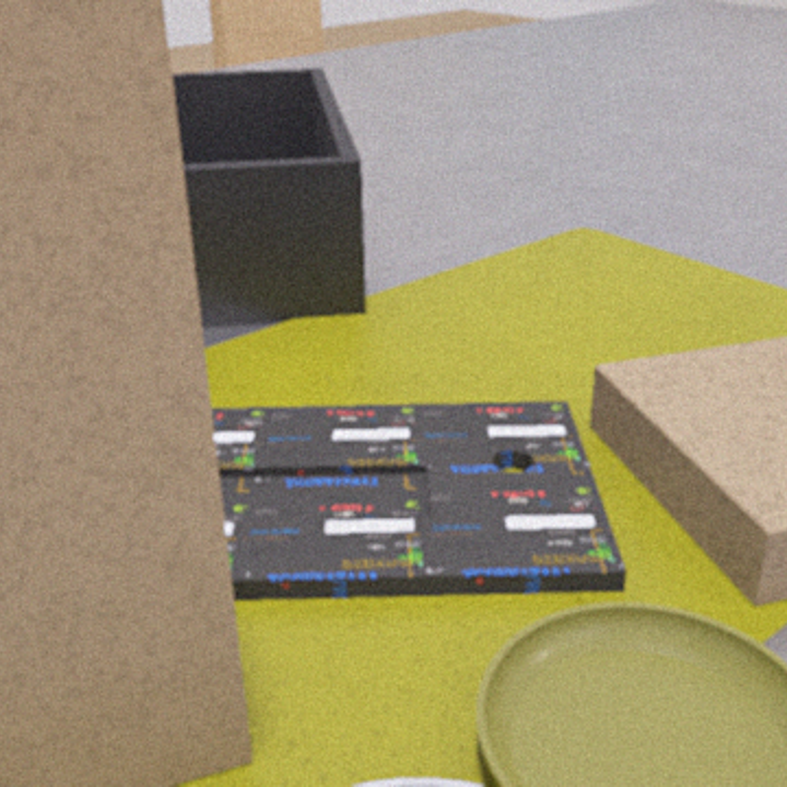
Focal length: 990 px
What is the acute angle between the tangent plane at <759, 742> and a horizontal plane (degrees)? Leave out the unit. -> 0
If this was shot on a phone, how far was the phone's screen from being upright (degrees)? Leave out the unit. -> 28
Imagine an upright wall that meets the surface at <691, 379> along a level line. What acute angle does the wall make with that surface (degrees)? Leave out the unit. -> 90
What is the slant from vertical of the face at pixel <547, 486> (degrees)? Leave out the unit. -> 90
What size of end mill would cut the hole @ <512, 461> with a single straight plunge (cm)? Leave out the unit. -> 1.6
